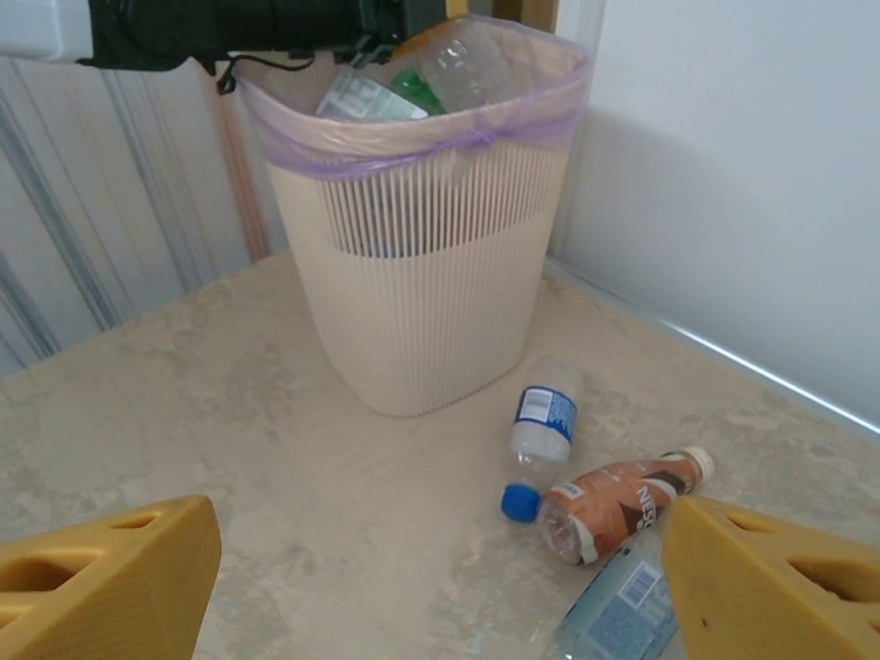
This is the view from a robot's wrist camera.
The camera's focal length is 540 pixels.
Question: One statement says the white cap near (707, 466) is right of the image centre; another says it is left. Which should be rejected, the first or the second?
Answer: the second

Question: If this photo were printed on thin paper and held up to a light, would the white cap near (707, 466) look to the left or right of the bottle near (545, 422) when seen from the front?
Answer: right

